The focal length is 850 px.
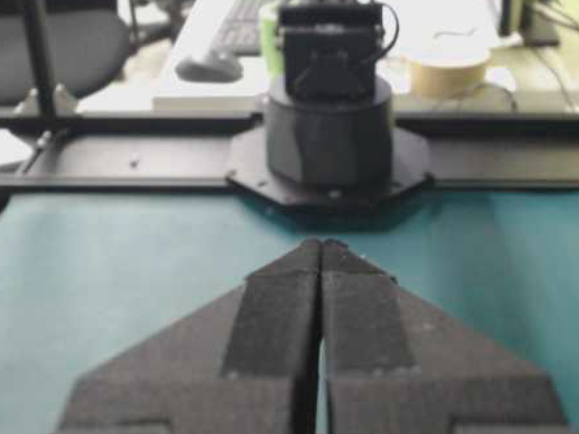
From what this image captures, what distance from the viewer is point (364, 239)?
59.7 cm

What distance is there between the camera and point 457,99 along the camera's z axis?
3.058ft

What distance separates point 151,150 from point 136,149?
14 millimetres

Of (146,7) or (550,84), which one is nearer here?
(550,84)

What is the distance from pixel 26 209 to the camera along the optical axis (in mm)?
654

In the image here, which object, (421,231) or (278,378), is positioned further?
(421,231)

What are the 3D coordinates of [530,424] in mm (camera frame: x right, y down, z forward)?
(23, 20, 79)

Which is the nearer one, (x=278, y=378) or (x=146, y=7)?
(x=278, y=378)

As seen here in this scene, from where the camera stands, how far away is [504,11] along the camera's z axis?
109.2 centimetres

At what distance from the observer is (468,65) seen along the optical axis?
0.921m

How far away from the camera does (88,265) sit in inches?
23.00

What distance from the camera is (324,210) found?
0.615 metres

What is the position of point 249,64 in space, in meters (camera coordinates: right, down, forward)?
(-0.048, -0.184, 1.036)

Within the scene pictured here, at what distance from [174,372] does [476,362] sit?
3.3 cm

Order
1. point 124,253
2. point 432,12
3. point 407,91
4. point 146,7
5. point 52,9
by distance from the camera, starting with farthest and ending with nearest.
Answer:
point 146,7 → point 52,9 → point 432,12 → point 407,91 → point 124,253

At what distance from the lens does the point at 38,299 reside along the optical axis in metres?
0.552

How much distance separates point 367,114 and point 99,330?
0.236 m

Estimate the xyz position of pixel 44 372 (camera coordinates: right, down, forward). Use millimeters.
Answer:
(-139, 89, 488)

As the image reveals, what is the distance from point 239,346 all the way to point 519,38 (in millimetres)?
1086

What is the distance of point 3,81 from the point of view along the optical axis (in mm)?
1794

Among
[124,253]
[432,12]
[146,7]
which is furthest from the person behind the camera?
[146,7]

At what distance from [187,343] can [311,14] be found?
0.513m

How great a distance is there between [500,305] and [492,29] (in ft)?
2.325
